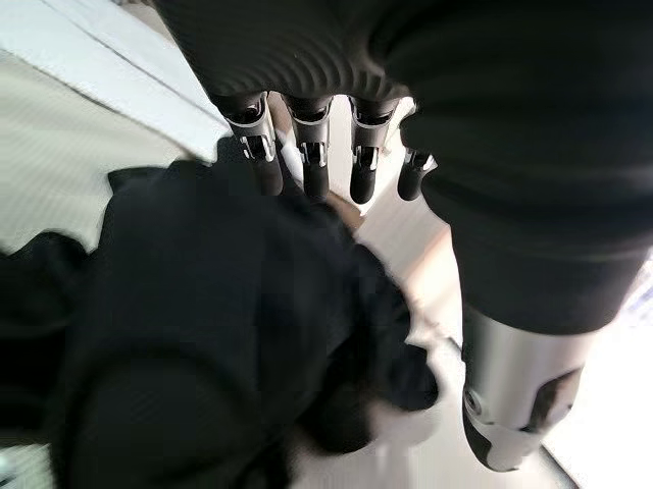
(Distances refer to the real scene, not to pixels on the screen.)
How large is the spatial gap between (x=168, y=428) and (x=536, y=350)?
0.370 feet

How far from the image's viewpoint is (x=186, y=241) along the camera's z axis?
0.474ft

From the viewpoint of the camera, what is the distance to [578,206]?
47 mm

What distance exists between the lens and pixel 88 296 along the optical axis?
124 mm

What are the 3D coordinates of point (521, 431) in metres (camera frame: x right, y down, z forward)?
(0.045, 0.041, 0.075)

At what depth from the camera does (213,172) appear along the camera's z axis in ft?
0.57

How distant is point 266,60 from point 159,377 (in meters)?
0.10

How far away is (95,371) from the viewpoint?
0.11m

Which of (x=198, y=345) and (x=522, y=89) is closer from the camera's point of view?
(x=522, y=89)

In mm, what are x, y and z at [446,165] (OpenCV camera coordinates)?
(21, -18, 60)

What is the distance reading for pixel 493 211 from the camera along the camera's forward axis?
5.5 cm

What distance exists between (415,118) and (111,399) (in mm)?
125

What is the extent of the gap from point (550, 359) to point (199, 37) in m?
0.10

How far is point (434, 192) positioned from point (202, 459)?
0.12 meters

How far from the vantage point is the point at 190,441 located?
11.0 cm

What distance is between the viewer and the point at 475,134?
0.05m

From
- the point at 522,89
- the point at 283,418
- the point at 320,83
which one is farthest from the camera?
the point at 283,418

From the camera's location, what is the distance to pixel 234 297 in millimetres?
135

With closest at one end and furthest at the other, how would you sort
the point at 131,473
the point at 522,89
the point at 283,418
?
the point at 522,89 < the point at 131,473 < the point at 283,418

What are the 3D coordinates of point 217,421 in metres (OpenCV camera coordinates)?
(-0.042, 0.058, 0.114)

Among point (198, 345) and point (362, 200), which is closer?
point (198, 345)

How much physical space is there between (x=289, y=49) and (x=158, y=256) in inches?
4.01

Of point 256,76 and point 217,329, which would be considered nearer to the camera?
point 256,76
